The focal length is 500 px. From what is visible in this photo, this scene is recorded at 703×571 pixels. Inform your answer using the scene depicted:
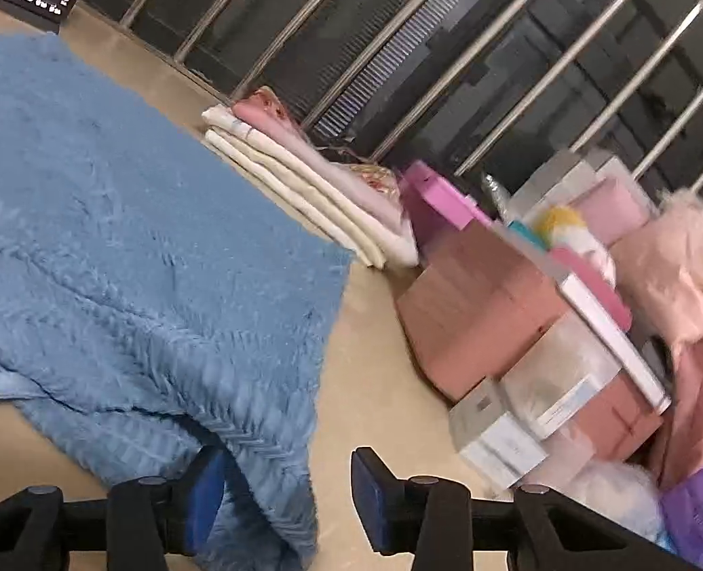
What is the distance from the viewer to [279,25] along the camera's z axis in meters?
0.81

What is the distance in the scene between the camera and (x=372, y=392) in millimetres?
324

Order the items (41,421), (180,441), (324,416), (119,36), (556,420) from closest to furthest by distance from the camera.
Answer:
(41,421) < (180,441) < (324,416) < (556,420) < (119,36)

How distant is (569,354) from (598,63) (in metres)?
0.77

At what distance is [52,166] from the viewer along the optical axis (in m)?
0.24

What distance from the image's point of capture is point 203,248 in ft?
0.97

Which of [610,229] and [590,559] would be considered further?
[610,229]

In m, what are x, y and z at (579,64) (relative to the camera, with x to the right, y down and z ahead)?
(0.446, -0.430, 0.838)

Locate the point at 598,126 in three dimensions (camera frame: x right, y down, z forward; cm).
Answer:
(46.1, -30.0, 82.5)

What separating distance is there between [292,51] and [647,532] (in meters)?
0.87

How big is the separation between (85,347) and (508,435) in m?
0.29

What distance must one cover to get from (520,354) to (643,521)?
17.8 cm

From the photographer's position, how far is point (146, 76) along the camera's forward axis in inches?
23.68

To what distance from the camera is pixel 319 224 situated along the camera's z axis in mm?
556

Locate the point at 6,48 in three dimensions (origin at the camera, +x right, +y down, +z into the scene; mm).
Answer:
(-283, -214, 322)

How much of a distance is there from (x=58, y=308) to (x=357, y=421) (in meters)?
0.18

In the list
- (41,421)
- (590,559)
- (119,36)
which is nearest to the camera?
(590,559)

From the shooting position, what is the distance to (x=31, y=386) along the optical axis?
0.13m

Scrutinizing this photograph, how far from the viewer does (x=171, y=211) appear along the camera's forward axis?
302mm

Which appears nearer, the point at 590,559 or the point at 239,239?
the point at 590,559

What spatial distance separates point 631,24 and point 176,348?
1055 mm

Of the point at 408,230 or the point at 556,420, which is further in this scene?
the point at 408,230

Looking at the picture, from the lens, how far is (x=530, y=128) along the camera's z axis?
34.06 inches
